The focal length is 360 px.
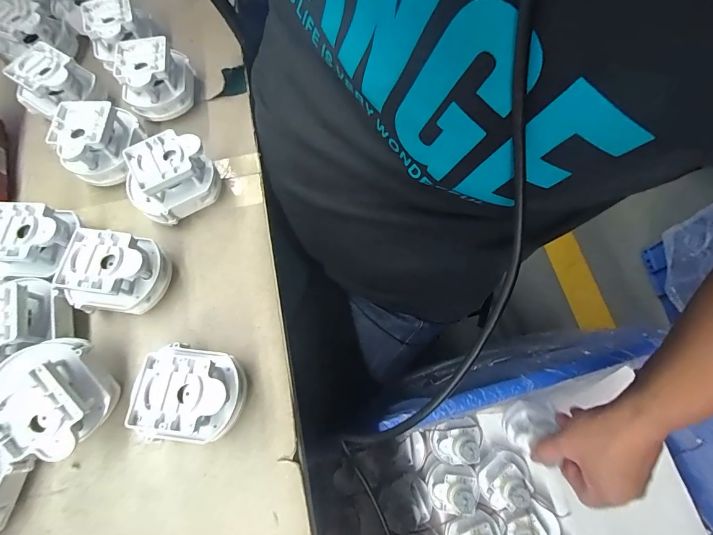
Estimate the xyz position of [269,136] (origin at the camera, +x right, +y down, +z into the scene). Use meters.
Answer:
(-0.077, -0.116, 0.319)

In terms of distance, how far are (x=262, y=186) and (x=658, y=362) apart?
0.39 meters

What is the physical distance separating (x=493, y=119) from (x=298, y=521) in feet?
0.86

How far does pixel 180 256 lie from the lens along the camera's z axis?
0.30 meters

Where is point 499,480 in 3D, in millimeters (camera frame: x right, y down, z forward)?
(185, 274, 462)

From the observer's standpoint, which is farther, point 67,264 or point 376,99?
point 67,264

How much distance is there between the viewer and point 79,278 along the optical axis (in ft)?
0.81

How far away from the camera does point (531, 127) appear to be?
0.486 ft

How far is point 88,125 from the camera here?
0.954 feet

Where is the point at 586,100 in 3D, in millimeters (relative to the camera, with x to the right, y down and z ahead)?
(84, -61, 130)

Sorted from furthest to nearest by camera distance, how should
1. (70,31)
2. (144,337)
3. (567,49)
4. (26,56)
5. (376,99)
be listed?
(70,31), (26,56), (144,337), (376,99), (567,49)

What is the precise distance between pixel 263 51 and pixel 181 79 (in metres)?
0.10

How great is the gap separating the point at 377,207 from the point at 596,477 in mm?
331

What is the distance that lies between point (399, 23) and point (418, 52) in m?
0.01

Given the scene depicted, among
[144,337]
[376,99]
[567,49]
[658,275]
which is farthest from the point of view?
[658,275]

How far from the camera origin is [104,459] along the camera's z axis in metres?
0.25

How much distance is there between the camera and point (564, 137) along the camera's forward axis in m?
0.15

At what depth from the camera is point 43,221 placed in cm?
26.1

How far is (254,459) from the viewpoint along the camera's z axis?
0.25 meters

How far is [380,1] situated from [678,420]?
1.246 feet

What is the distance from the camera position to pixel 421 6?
0.14 meters

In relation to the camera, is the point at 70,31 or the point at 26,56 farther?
the point at 70,31

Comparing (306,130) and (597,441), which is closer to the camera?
(306,130)
